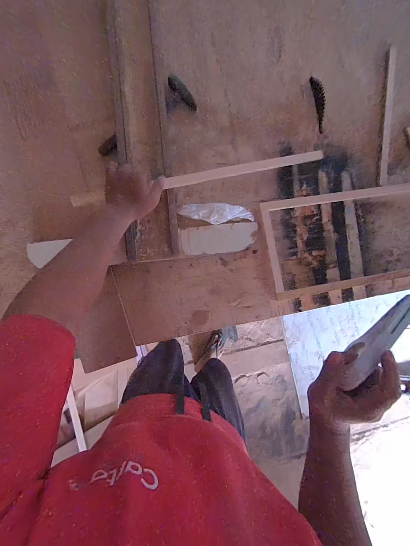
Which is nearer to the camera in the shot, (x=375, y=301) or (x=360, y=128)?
(x=360, y=128)

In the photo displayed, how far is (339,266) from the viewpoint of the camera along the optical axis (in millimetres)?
585

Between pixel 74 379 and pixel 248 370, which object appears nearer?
pixel 74 379

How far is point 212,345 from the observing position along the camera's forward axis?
126.8 centimetres

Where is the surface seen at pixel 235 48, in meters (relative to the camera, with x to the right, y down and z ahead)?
(0.082, -0.612, 0.602)

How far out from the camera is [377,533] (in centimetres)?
130.7

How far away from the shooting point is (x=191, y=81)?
582mm

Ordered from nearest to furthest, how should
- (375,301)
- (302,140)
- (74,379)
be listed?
(302,140) < (74,379) < (375,301)

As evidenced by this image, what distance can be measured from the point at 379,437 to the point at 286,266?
4.767 ft

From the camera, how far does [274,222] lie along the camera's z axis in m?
0.562

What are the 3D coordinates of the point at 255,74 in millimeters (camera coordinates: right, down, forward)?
(144, -561, 622)

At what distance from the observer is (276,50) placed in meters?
0.614

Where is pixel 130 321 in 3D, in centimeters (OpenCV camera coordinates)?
(-18.1, 11.8, 53.7)

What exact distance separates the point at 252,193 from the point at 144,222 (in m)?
0.293

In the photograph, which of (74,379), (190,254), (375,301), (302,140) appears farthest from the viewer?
(375,301)

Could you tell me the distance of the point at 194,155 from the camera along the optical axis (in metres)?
0.587

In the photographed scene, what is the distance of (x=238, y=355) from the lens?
130.3 cm

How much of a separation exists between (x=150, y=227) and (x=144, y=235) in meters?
0.024

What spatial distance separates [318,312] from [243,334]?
0.491 meters

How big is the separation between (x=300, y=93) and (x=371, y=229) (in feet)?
1.422

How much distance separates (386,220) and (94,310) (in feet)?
2.591

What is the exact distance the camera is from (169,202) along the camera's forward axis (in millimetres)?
502
